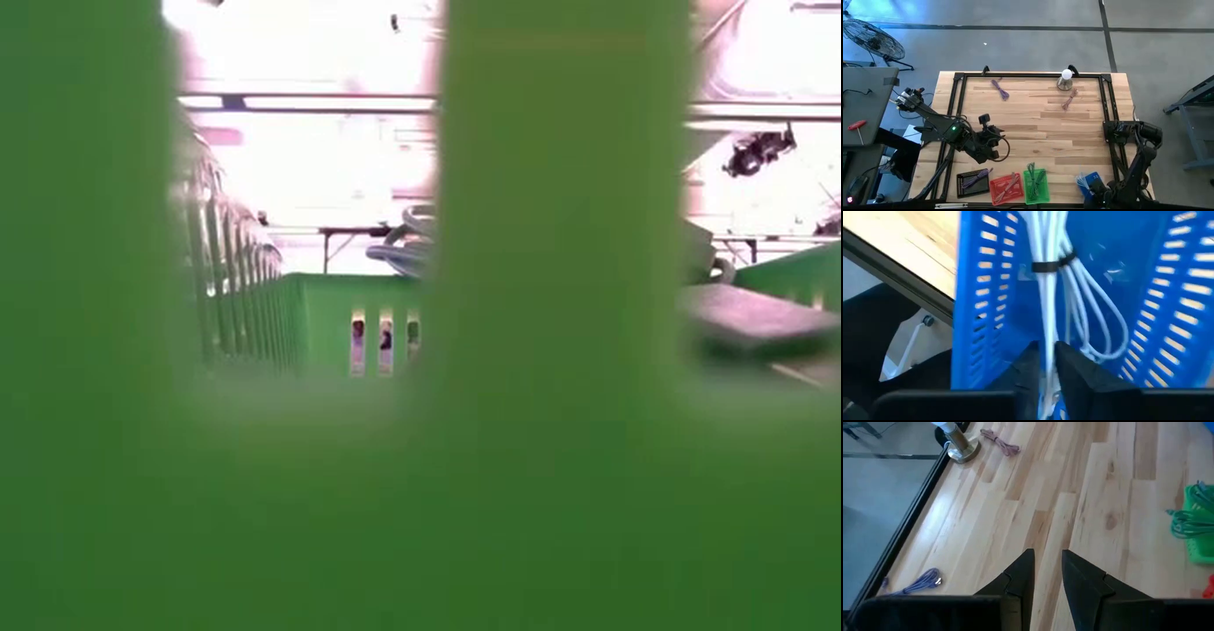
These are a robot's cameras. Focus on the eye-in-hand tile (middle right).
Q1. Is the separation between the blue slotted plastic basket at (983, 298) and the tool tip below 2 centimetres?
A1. no

